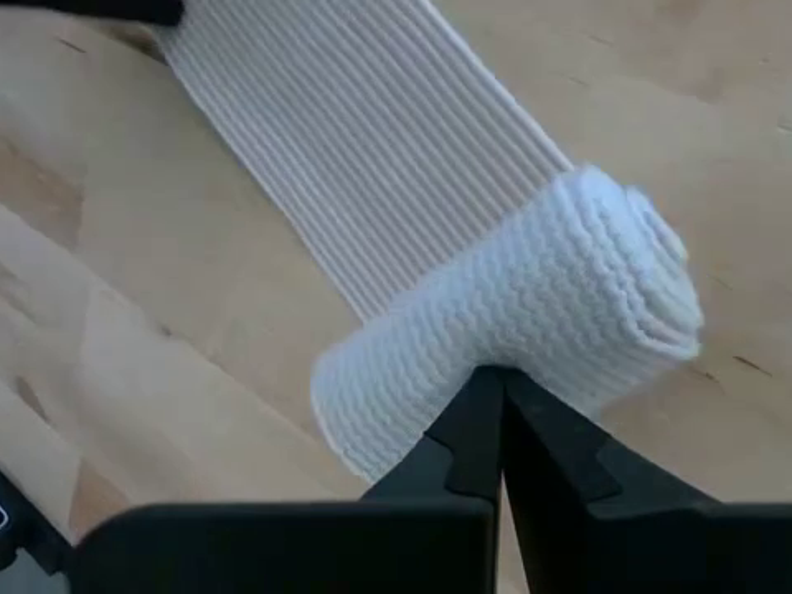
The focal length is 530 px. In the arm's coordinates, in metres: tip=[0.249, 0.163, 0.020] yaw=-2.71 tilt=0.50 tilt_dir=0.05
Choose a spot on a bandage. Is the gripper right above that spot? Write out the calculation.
Bandage: at (550, 306)
Where the gripper would land: (547, 352)
Offset right in the image ~ 0.009 m
Offset up in the image ~ 0.018 m
Image right, in the arm's axes = (cos(yaw), sin(yaw)) = (cos(-2.71), sin(-2.71)) = (-0.908, -0.418)
Image up, in the arm's axes = (-sin(yaw), cos(yaw)) = (0.418, -0.908)
Move = offset right * image right + offset up * image up = 0.009 * (-0.908, -0.418) + 0.018 * (0.418, -0.908) = (-0.001, -0.020) m
New position = tip + move = (0.249, 0.163) + (-0.001, -0.020) = (0.248, 0.143) m
Distance to move = sqrt((-0.001)**2 + (-0.020)**2) = 0.02002 m
Lined up (within 0.02 m)? 0.02002 >= 0.02, so no
